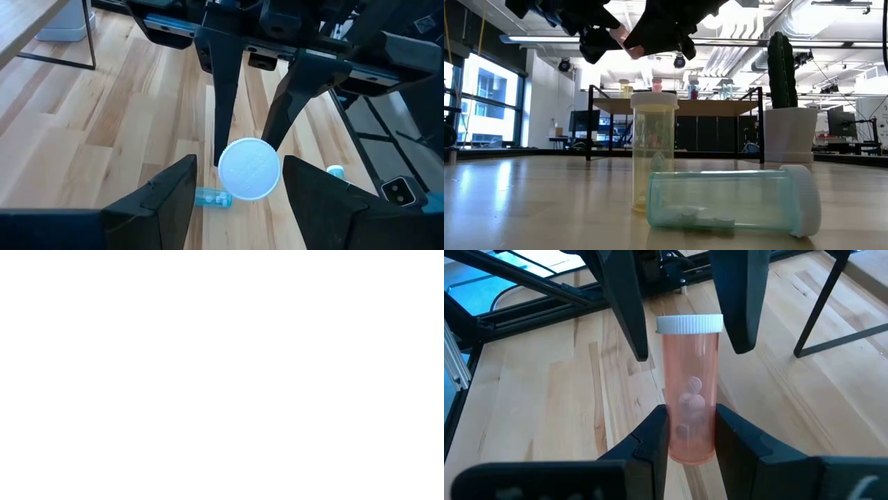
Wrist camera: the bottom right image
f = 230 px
Subtracting the depth of the surface at (586, 446) from that of the surface at (538, 387) gives 66 mm.
Subtracting the depth of the translucent pink plastic bottle at (688, 389) from that of the surface at (600, 435) gives 210 mm.
Subtracting the depth of the surface at (653, 416) from that of the surface at (472, 403) gives 268 mm.
Subtracting the depth of the surface at (664, 345) from that of the surface at (464, 388) gives 284 mm.
A string stretched from the surface at (472, 403) to the translucent pink plastic bottle at (688, 389) would measure 425 mm.
